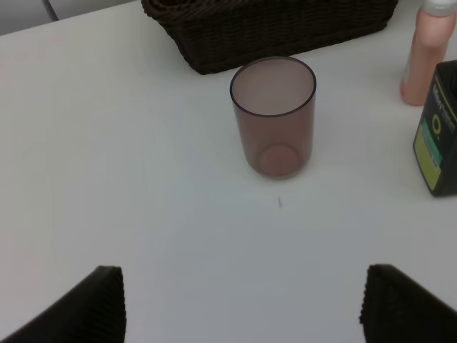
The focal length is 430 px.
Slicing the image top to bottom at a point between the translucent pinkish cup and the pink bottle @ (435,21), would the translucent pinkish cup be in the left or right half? left
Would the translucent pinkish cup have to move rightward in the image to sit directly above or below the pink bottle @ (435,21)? yes
